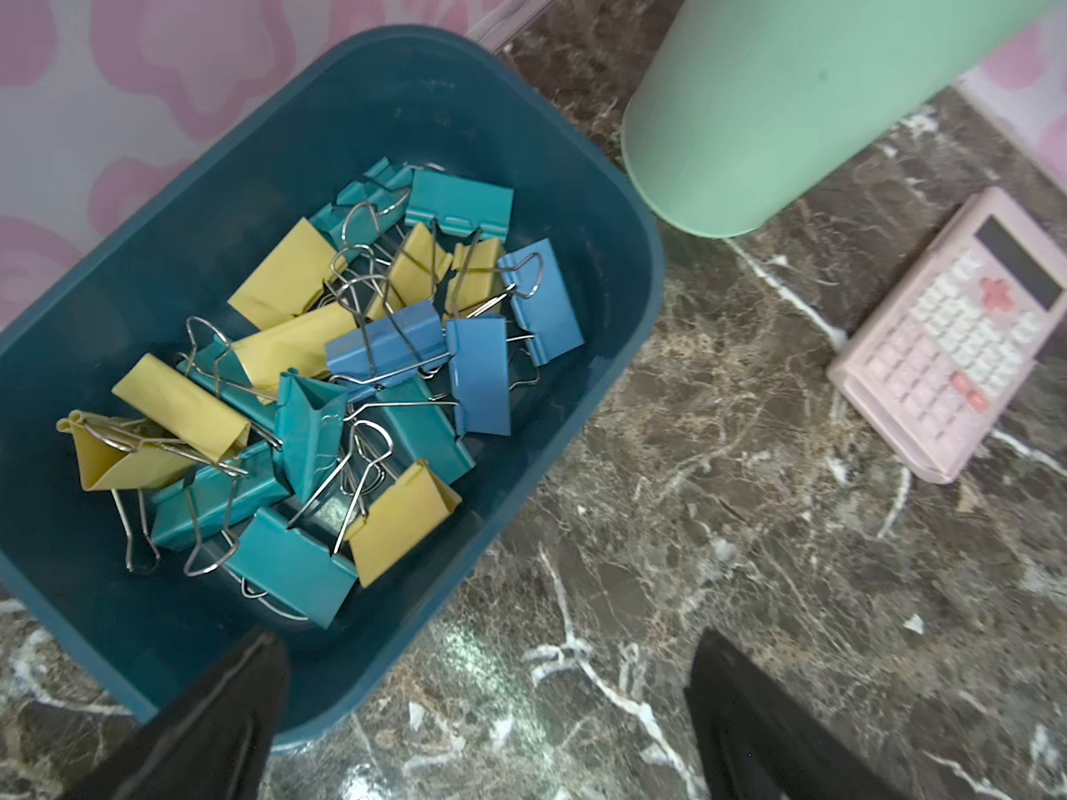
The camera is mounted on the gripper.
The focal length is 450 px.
Out of the pink calculator at [935, 362] and the teal clip at [260, 490], the one further from the camera is the pink calculator.
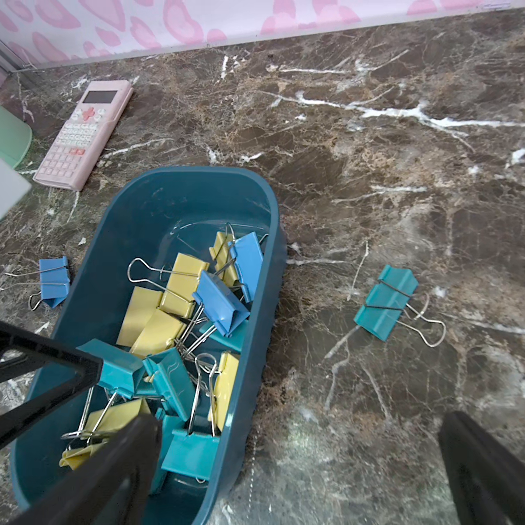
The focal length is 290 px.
Out of the yellow clip at [145, 298] and the pink calculator at [72, 155], the one further from the camera is the pink calculator.
